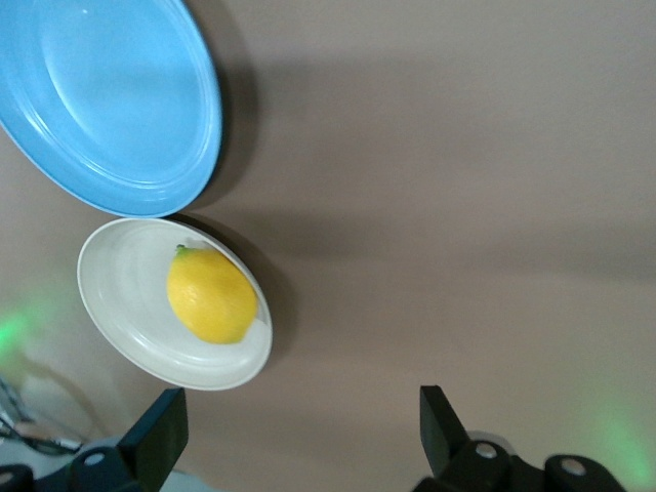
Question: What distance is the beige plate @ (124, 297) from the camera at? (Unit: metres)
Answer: approximately 0.404 m

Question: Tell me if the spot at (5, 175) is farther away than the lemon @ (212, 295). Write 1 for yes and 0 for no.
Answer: 1

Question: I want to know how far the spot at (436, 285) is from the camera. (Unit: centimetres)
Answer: approximately 30.6 cm

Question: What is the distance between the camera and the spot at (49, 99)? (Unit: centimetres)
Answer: approximately 30.5 cm

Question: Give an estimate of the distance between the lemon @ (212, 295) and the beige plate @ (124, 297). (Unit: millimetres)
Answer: approximately 153 mm

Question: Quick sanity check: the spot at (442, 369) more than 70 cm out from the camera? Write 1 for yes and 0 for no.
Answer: 0

